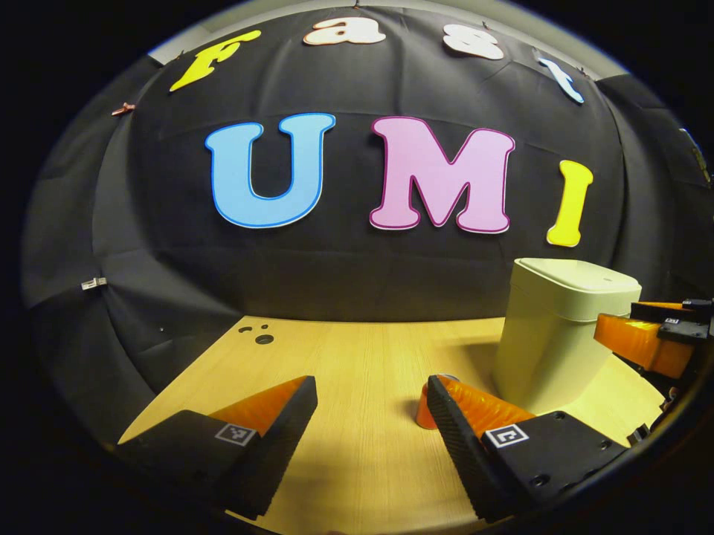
Give the depth of the point at (x=512, y=172) relative to the camera. I need it in cm. No need to be exact.
Answer:
Around 46 cm
What distance separates the point at (x=411, y=449) from the camera? I need it in cm. No need to be exact.
Answer:
Around 26 cm
How far back from the lens is the point at (x=552, y=314)? I need it in cm. No need to be exact.
Answer:
Around 23 cm
How long would a straight line from the point at (x=305, y=420) to the point at (x=355, y=307) be? I need it in cm. No need to be exact.
Answer:
Around 54 cm
